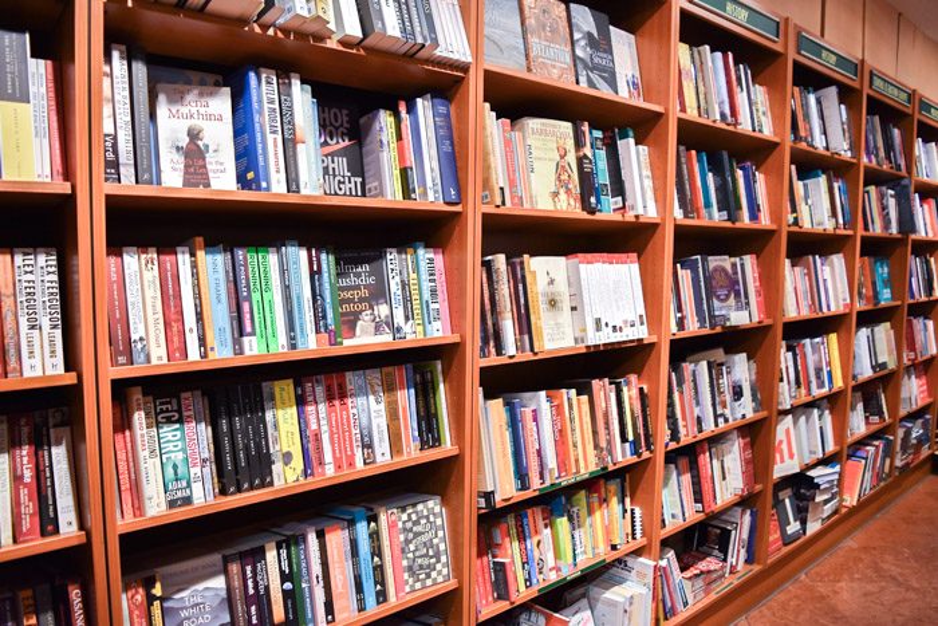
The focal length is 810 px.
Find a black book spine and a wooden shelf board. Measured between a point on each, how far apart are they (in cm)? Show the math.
Black book spine: pixel (141, 117), depth ≈ 137.4 cm
Wooden shelf board: pixel (265, 204), depth ≈ 152.1 cm
Difference in the image plane ≈ 21.6 cm
Depth difference = 152.1 − 137.4 = 14.7 cm
Distance = √(difference in the image plane² + depth difference²) = √(21.6² + 14.7²) = 26.1 cm
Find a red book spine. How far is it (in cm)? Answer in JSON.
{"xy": [24, 479], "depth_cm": 131.7}
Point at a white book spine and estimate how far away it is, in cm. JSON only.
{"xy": [122, 113], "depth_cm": 135.1}
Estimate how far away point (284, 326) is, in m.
1.549
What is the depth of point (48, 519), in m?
1.335
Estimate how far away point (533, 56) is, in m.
1.929
